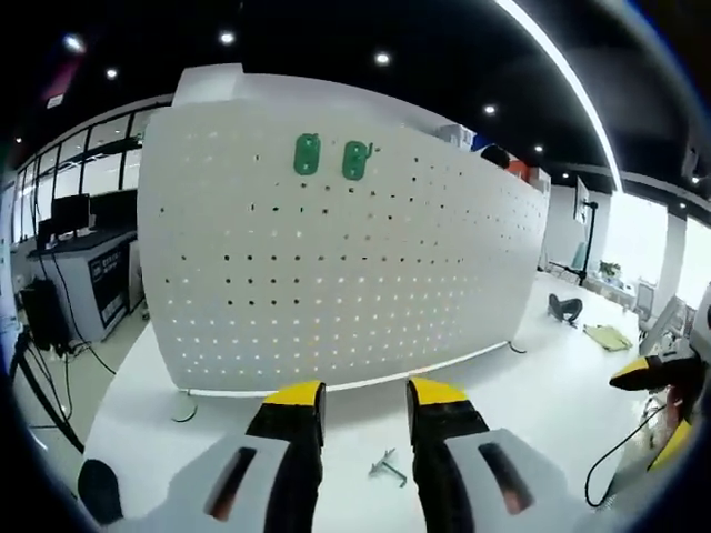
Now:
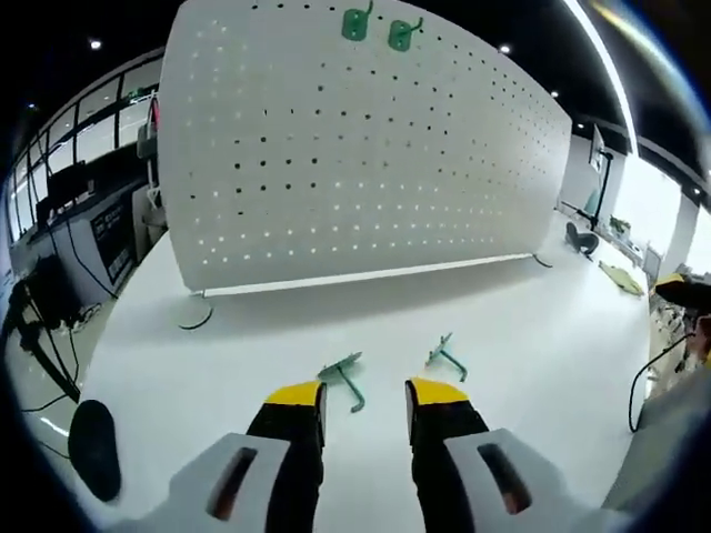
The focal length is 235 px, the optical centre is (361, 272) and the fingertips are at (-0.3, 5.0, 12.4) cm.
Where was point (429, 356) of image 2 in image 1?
[371, 468]
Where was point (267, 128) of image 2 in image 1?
[232, 246]
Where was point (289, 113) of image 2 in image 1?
[250, 234]
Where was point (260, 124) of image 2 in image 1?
[226, 242]
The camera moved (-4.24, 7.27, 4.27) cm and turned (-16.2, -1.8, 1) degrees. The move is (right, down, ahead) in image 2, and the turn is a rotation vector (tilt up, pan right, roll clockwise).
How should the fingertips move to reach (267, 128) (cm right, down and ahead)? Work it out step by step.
Same point in image 1: (232, 246)
Lens distortion: too large to triangulate
Depth ≈ 17.8 cm
Right of the camera ≈ -8.8 cm
Down from the camera ≈ -13.5 cm
From the fingertips = (right, down, depth) - fingertips = (-8.8, -13.5, 17.8) - (-0.3, 5.0, 12.4) = (-8.5, -18.5, 5.4) cm
Between the fingers? no
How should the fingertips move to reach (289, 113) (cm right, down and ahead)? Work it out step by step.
Same point in image 1: (250, 234)
Lens distortion: too large to triangulate
Depth ≈ 17.7 cm
Right of the camera ≈ -6.7 cm
Down from the camera ≈ -14.9 cm
From the fingertips = (right, down, depth) - fingertips = (-6.7, -14.9, 17.7) - (-0.3, 5.0, 12.4) = (-6.4, -19.9, 5.3) cm
Between the fingers? no
